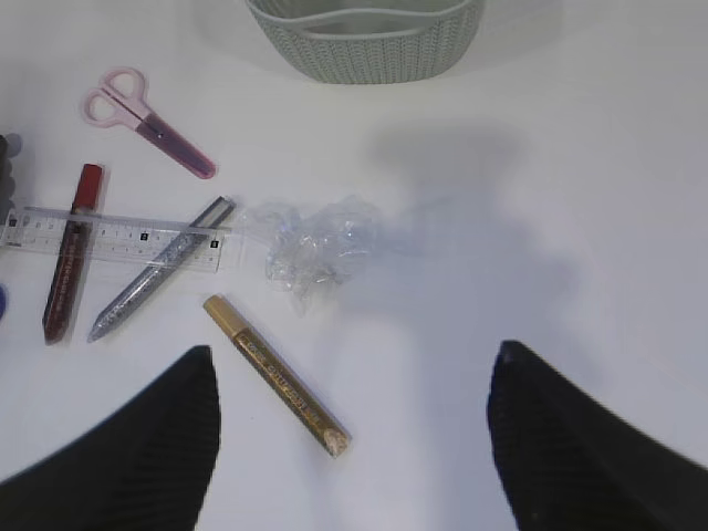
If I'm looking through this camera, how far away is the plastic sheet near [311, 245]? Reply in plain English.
It's 0.372 m away.

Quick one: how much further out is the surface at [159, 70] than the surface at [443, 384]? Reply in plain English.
Just about 0.081 m.

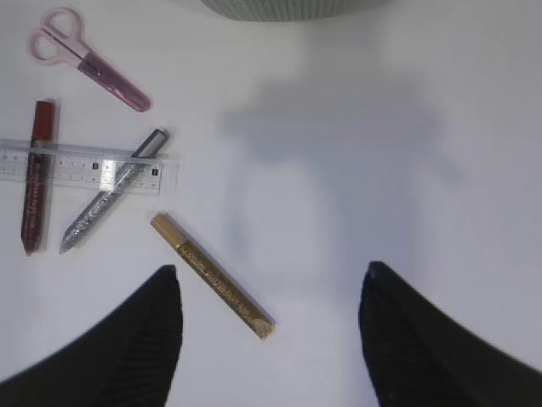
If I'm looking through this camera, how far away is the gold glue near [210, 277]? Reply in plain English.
It's 0.333 m away.

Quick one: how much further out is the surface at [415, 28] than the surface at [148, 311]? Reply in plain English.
Just about 0.235 m.

